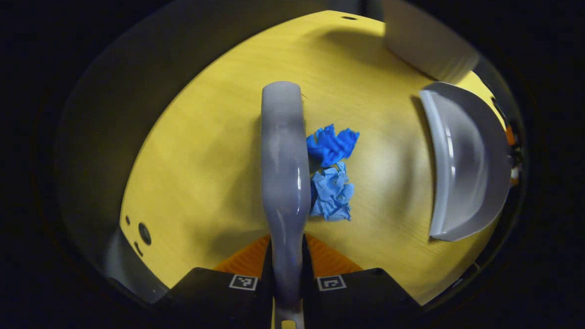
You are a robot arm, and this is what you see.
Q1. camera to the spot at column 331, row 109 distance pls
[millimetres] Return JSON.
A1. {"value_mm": 159}

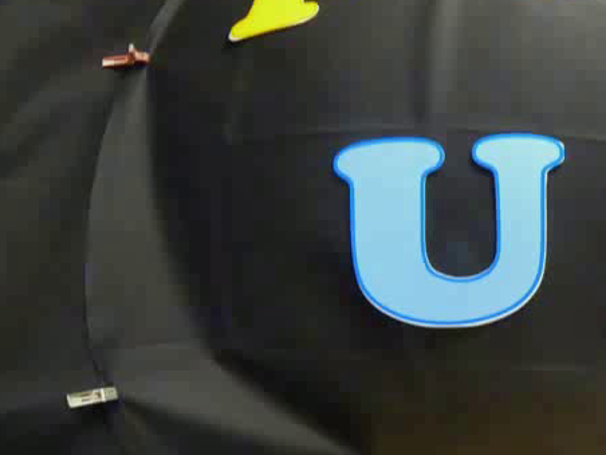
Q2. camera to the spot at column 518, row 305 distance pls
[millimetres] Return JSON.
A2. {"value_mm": 516}

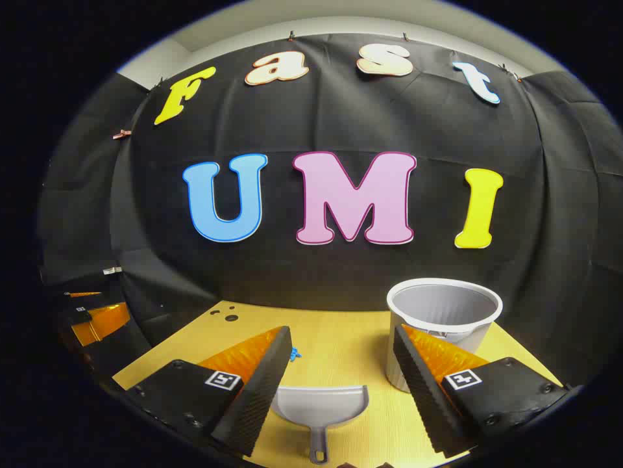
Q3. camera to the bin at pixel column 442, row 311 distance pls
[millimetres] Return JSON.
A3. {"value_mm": 395}

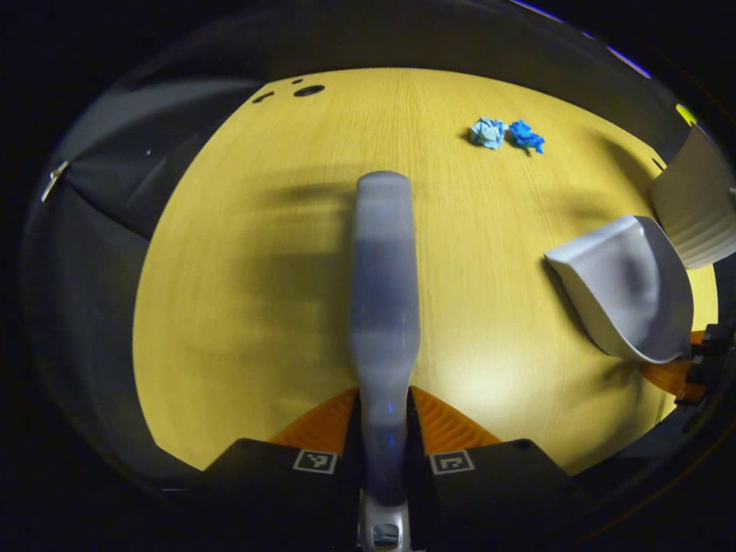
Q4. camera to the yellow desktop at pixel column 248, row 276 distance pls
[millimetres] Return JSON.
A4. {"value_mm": 181}

